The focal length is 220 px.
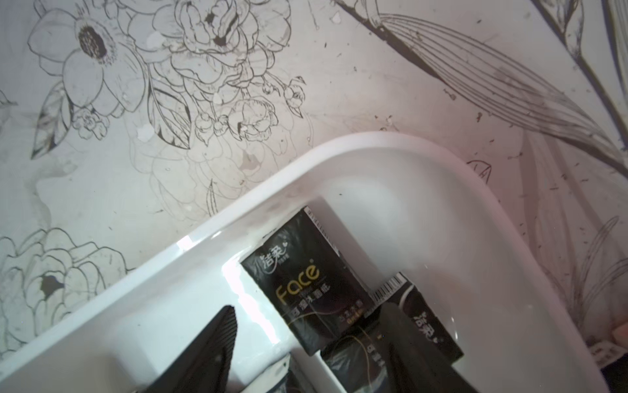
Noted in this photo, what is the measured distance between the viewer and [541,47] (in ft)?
0.467

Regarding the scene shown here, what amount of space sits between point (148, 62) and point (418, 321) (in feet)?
0.728

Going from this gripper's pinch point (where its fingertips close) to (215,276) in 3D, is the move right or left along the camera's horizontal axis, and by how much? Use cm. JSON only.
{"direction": "left", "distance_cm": 6.1}

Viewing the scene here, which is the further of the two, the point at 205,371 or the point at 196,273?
the point at 196,273

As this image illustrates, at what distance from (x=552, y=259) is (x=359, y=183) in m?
0.133

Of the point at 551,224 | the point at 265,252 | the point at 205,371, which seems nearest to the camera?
the point at 205,371

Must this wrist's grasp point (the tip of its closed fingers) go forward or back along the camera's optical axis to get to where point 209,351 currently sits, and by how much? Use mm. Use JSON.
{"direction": "back", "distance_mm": 23}

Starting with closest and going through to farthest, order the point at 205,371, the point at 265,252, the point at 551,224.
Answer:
the point at 205,371
the point at 265,252
the point at 551,224

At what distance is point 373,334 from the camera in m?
0.121

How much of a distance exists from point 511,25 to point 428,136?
8.6 centimetres

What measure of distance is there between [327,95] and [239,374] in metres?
0.178

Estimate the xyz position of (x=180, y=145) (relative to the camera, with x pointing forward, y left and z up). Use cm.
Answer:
(14.6, 8.5, 2.9)

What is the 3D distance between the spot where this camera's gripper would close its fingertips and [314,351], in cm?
4.2

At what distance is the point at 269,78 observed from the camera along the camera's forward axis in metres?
0.145

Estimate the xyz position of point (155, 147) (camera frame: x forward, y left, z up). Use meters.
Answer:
(0.146, 0.102, 0.027)

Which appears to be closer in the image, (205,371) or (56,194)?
(205,371)

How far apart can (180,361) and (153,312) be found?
0.335ft

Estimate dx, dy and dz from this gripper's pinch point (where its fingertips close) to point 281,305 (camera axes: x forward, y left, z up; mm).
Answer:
(26, 16, -7)

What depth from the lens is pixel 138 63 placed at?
0.146m

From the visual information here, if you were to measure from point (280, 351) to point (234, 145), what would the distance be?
128 mm

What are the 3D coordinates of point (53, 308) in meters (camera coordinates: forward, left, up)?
(0.147, 0.171, -0.073)

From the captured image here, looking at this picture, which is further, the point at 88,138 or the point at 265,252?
the point at 88,138

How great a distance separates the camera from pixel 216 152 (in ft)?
0.477

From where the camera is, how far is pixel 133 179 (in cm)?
14.6

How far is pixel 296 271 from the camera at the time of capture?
121 mm

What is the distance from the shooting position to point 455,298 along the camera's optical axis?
0.469ft

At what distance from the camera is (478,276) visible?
0.143 m
